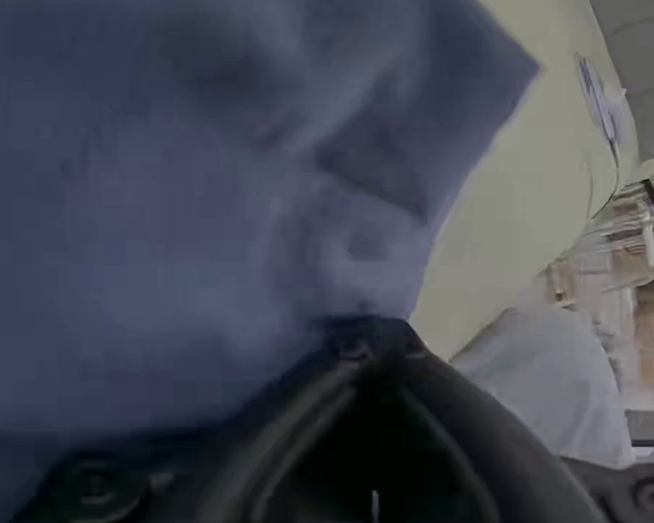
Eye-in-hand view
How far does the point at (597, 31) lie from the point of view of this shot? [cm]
Depth: 66.3 cm.
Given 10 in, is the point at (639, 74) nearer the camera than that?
No
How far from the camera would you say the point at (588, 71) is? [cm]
I'd estimate 52.3 cm.
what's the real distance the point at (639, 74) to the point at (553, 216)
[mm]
They're about 728 mm apart.
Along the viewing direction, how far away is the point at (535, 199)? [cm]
About 29.4 cm from the camera.
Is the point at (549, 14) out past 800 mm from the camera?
No
